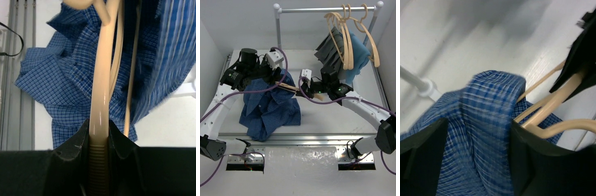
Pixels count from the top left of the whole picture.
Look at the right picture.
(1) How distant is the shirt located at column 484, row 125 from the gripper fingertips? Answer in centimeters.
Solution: I estimate 2.1 centimeters.
